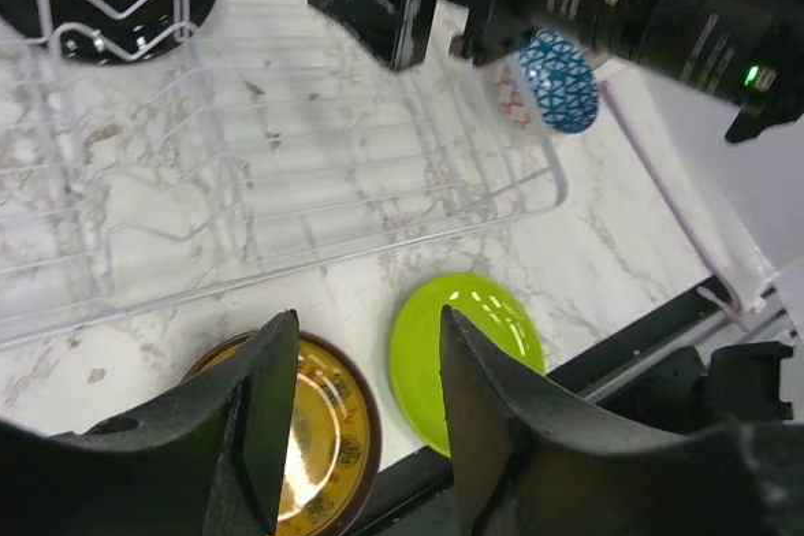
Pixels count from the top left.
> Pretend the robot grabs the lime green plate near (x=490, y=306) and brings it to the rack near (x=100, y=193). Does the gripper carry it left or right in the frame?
left
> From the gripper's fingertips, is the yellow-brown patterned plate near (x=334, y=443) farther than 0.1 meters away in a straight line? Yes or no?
yes
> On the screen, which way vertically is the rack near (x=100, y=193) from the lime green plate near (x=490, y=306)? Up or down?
up
